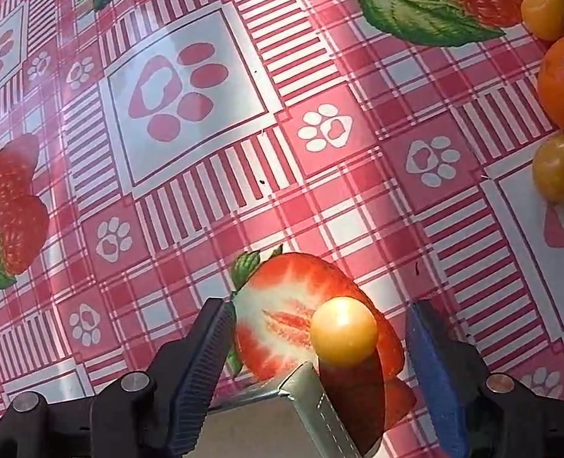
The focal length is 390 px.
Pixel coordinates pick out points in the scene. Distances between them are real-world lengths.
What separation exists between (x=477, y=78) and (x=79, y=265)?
18.4 centimetres

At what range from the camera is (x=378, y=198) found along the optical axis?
132 mm

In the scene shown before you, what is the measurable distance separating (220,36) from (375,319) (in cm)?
13.2

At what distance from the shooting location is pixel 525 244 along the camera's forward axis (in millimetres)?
118

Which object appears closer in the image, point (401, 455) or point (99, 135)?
point (401, 455)

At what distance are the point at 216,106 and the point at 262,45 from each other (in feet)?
0.108

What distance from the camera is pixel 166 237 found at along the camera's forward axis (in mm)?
149

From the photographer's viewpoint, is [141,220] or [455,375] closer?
[455,375]

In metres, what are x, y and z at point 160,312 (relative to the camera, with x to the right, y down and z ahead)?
(-0.048, 0.033, 0.145)

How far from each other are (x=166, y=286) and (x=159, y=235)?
2.0 cm

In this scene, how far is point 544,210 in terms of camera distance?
117 millimetres

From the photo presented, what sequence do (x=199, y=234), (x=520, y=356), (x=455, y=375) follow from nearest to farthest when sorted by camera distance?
1. (x=455, y=375)
2. (x=520, y=356)
3. (x=199, y=234)

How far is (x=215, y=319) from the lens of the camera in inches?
4.33

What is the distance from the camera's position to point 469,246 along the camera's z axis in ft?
0.402

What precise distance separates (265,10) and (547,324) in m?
0.171

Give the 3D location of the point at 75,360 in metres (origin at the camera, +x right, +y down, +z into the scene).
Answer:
(-0.095, 0.060, 0.153)

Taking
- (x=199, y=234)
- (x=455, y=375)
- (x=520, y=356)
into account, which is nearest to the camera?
(x=455, y=375)

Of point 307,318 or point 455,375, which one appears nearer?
point 455,375

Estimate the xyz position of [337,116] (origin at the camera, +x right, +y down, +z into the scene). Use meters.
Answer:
(0.020, -0.042, 0.139)

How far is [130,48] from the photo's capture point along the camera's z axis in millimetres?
166

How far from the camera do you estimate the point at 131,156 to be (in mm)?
157

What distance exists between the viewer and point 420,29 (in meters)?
0.136

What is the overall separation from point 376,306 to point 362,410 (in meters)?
0.038
